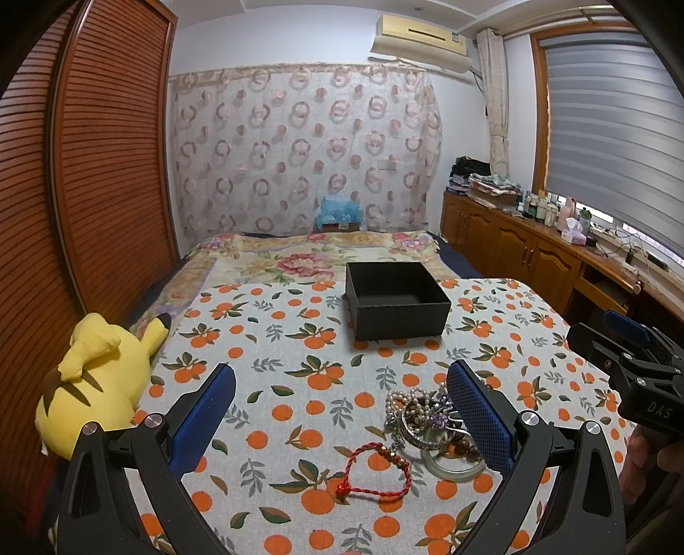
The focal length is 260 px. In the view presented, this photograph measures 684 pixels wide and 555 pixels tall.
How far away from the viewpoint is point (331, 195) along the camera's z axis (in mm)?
2122

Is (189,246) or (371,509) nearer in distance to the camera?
(371,509)

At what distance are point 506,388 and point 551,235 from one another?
1.402 meters

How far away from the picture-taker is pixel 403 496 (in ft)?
0.551

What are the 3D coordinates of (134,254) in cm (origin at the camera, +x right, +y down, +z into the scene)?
(-83.5, -14.6, 80.7)

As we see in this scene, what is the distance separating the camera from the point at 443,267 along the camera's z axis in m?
1.262

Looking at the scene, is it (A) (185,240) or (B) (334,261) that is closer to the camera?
(B) (334,261)

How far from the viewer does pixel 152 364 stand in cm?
54.4

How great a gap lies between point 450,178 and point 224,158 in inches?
78.41

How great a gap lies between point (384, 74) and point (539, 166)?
4.790 ft

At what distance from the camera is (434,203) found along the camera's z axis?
2.252 meters

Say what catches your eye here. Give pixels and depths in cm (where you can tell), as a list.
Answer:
- red string bracelet [376, 470]
- yellow plush toy [94, 380]
- floral bedspread [308, 256]: 132.7 cm

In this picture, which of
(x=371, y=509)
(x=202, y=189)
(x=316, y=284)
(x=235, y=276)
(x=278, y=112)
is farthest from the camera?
(x=202, y=189)

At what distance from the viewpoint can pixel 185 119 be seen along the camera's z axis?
1.543 m

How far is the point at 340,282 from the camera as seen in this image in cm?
47.6

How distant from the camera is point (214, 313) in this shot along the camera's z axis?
388 millimetres

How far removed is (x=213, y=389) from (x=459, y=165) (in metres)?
2.465

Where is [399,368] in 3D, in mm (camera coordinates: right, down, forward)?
(69, 94, 304)
